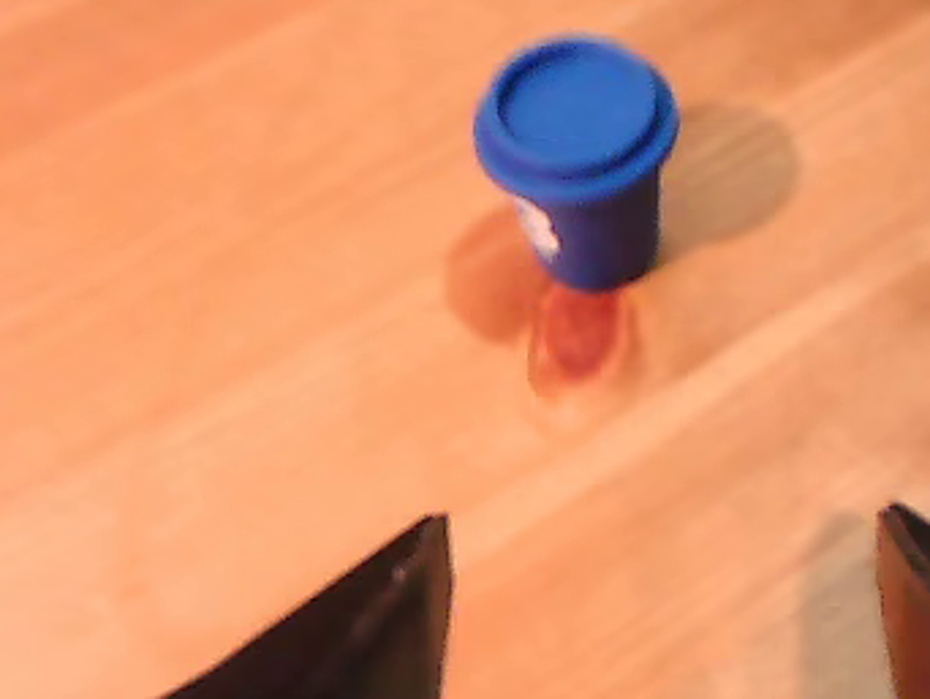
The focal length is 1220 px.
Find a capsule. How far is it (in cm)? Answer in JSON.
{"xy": [580, 153], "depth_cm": 21.3}
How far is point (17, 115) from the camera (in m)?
0.293
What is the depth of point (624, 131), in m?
0.214
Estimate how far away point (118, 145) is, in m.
0.283
